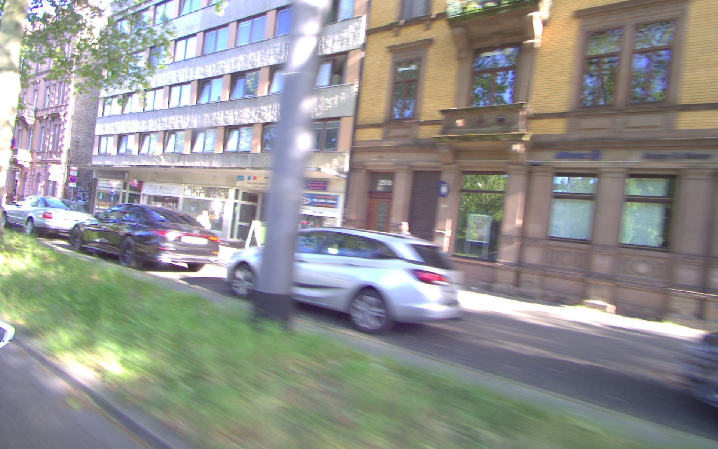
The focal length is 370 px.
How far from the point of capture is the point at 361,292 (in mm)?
5753

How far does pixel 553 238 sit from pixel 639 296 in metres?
2.65

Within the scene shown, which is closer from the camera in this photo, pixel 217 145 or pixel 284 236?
pixel 284 236

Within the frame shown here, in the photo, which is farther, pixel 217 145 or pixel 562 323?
pixel 217 145

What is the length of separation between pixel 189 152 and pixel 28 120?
84.2 ft

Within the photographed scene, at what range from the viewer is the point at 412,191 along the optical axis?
1424cm

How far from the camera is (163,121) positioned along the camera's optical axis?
2303cm

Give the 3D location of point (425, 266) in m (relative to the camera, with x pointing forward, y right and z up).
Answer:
(5.20, 0.91, -0.43)

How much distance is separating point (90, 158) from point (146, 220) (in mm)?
30777

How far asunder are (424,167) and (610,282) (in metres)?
6.85

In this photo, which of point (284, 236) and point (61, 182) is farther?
point (61, 182)

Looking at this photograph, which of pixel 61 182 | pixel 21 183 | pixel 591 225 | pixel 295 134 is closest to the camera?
pixel 295 134

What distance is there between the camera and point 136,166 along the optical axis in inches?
848

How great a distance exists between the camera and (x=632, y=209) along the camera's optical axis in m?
10.8

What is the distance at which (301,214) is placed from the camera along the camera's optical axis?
4.50 meters

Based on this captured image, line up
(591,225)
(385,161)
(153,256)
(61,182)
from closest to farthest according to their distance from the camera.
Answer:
(153,256), (591,225), (385,161), (61,182)

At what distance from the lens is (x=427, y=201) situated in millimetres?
13879

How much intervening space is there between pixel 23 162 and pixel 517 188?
1695 inches

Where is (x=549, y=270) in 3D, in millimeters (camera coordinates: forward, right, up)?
(11406, 5829, -1068)

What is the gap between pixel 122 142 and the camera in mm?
26094

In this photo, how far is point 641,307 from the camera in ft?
33.4

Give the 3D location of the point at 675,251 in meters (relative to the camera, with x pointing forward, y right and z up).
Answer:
(9.81, 8.37, -0.44)

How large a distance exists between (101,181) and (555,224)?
3000cm
